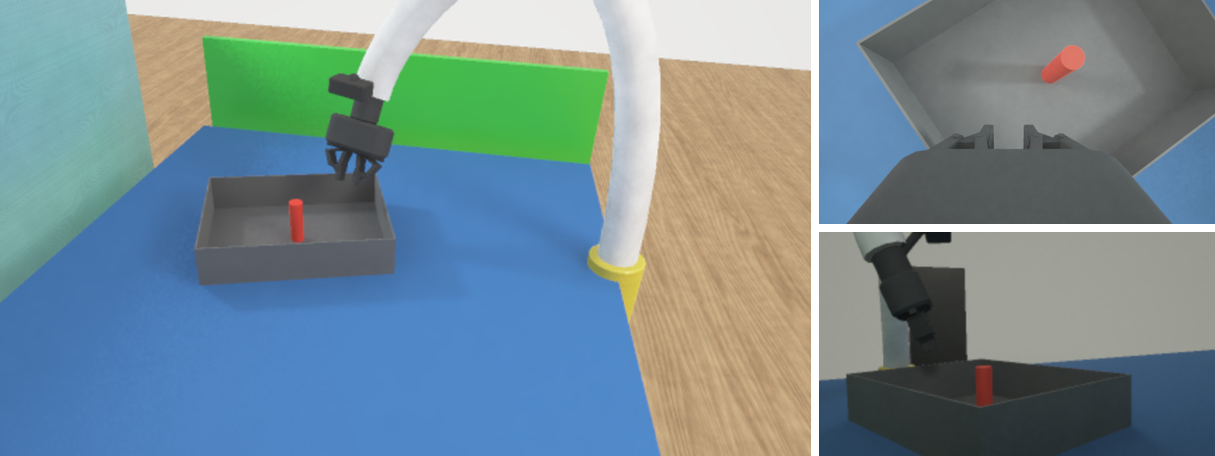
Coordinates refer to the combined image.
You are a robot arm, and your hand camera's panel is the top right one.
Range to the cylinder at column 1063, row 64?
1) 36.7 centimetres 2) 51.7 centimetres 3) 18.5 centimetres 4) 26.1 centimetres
3)
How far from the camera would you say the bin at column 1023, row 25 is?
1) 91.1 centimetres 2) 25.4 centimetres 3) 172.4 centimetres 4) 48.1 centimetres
2)
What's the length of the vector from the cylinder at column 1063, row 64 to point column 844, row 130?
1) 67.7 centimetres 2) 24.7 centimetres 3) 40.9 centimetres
2)
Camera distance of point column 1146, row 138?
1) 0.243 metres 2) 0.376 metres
1)
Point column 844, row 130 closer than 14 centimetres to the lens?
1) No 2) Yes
1)
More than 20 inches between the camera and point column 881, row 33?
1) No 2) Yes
1)
